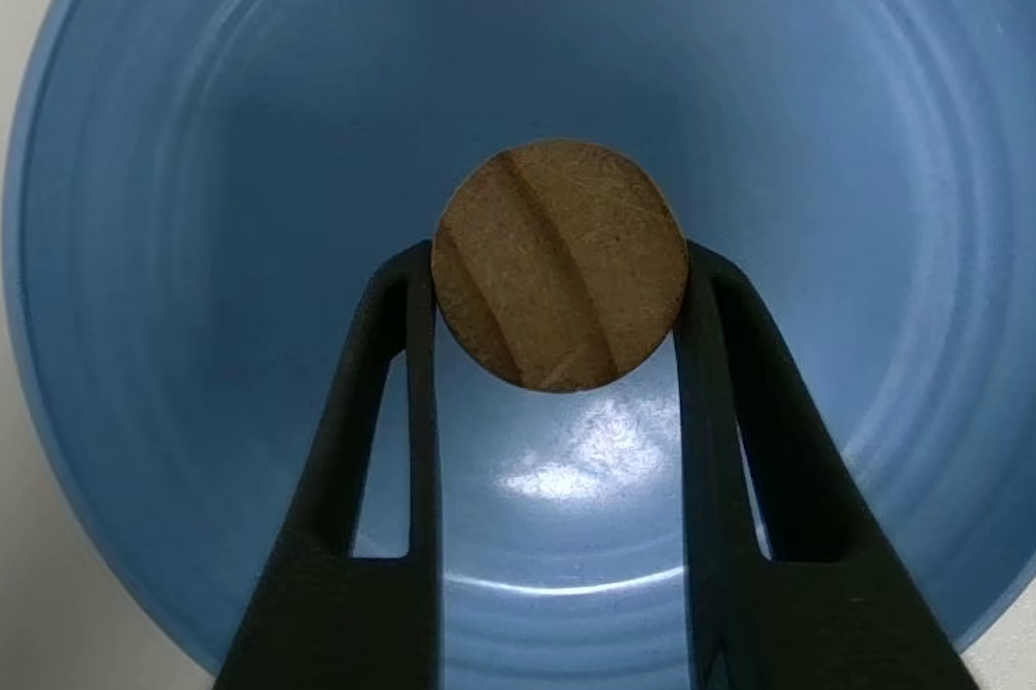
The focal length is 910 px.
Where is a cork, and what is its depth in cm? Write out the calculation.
Pixel: (556, 252)
Endpoints: (501, 152), (614, 378)
Size in the image = √((614 − 501)² + (378 − 152)²) = 253 px
Real size ≈ 3.2 cm
Depth = focal length × real size ÷ size in the image = 910 × 3.2 ÷ 253 = 11.5 cm
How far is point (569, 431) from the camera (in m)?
0.186
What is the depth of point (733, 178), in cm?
17.6
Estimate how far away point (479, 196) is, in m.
0.116
